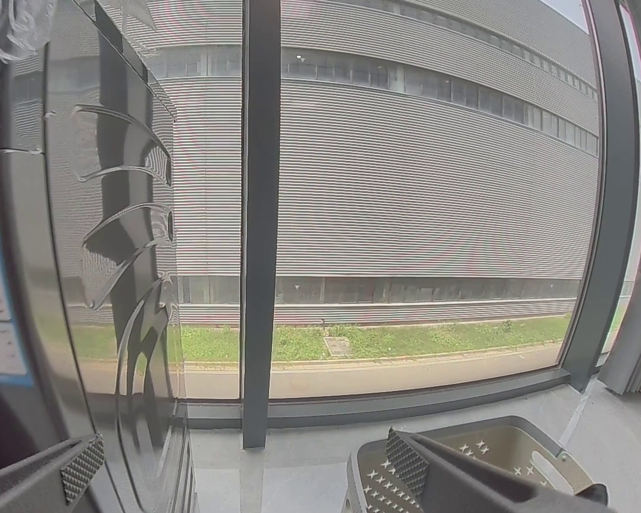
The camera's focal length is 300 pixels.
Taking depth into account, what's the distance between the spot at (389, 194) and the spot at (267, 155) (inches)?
15.4 in
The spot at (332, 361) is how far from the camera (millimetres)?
922 mm
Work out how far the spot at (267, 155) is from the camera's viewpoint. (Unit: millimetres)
588 mm
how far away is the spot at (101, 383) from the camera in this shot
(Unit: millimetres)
153 mm
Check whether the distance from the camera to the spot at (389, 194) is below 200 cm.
Yes
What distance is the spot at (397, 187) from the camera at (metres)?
0.850 m
